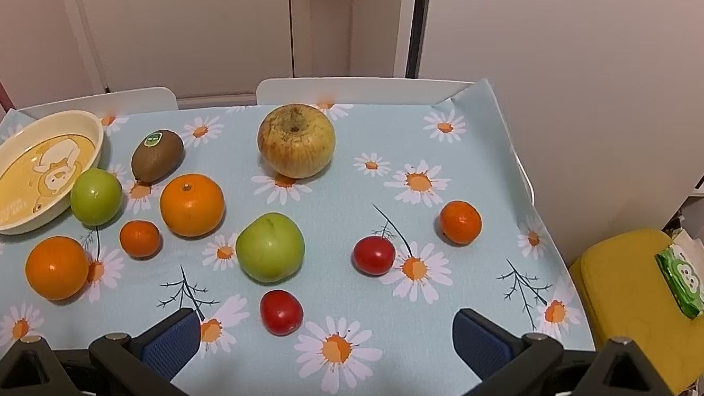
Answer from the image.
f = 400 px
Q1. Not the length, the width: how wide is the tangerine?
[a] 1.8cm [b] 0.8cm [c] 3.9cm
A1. c

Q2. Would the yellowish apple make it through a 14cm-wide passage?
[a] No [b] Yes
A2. b

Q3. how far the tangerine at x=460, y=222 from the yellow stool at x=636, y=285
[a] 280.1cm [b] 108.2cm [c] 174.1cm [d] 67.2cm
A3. d

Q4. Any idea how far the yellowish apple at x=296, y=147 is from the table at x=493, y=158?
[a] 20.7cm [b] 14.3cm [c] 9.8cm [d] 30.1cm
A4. a

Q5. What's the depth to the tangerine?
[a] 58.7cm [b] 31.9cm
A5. b

